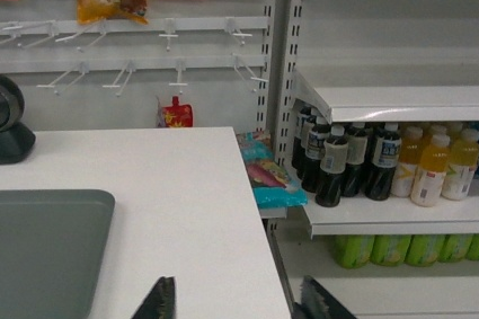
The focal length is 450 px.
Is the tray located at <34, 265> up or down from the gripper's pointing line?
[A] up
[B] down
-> [B] down
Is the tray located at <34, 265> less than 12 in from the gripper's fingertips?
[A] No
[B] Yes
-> [A] No
